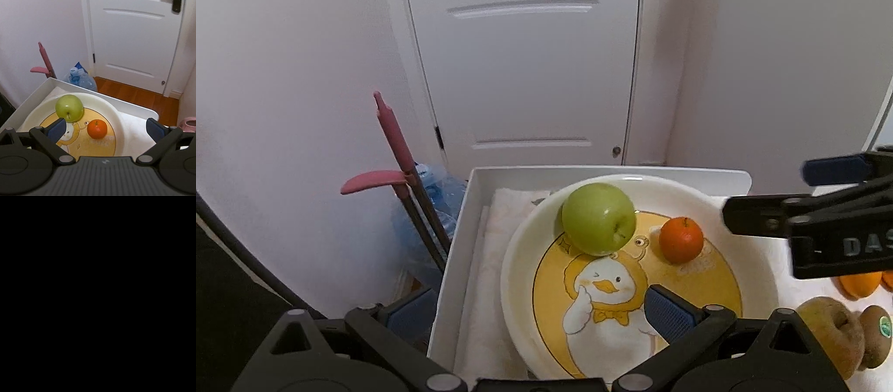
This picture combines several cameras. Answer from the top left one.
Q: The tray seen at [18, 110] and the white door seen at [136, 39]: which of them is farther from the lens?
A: the white door
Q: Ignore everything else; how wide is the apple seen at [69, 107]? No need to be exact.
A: roughly 5cm
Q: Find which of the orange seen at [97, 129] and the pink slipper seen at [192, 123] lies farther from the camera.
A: the pink slipper
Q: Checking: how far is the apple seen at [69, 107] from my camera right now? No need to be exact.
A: roughly 23cm
